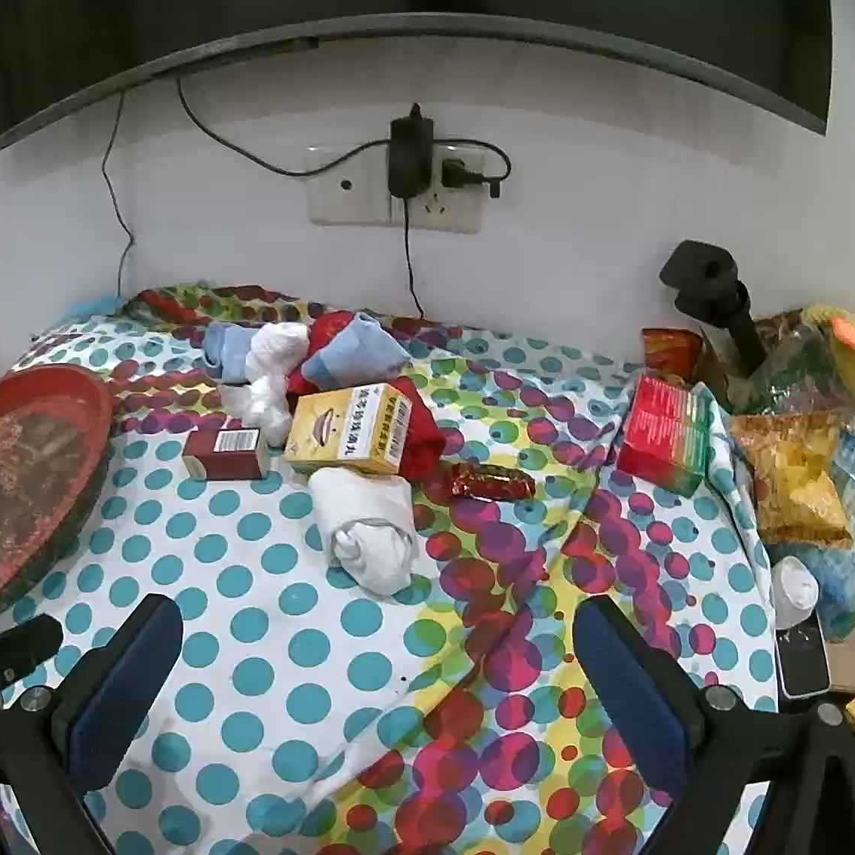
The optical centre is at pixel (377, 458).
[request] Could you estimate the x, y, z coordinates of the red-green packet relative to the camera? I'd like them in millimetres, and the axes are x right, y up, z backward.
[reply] [234, 21, -322]
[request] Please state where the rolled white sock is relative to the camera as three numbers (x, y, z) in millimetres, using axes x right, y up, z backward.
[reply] [-5, -38, -259]
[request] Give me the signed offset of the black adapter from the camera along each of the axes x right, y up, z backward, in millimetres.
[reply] [27, 250, -325]
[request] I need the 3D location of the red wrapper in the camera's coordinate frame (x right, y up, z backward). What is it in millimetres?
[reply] [81, -14, -318]
